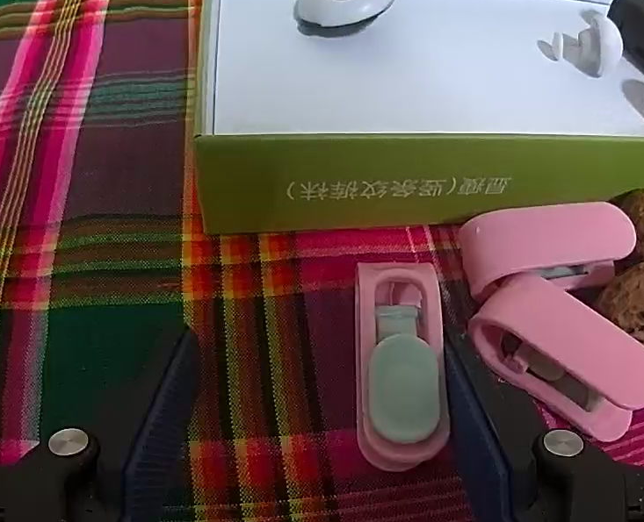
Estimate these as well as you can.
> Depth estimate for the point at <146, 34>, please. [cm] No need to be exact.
approx. 19 cm
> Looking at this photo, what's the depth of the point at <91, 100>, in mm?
approx. 170 mm
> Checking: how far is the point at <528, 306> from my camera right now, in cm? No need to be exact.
approx. 12 cm
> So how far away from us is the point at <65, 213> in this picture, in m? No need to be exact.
approx. 0.14 m
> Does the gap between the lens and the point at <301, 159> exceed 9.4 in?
nope
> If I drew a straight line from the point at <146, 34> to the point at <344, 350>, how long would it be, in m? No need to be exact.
approx. 0.15 m
